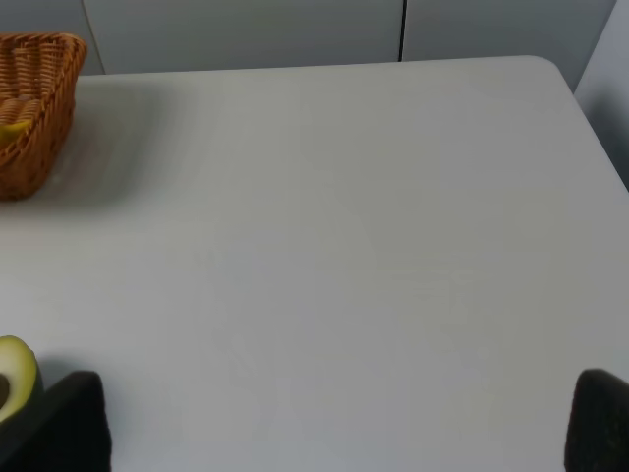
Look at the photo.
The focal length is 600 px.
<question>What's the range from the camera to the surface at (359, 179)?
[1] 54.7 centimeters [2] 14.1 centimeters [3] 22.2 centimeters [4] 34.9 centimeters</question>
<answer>1</answer>
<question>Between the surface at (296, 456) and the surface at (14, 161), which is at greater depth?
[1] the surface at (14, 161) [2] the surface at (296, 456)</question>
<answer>1</answer>
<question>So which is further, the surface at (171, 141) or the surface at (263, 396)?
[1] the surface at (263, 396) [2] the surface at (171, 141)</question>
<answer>2</answer>
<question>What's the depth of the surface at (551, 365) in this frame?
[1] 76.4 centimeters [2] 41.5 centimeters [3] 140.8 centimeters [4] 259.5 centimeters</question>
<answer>2</answer>
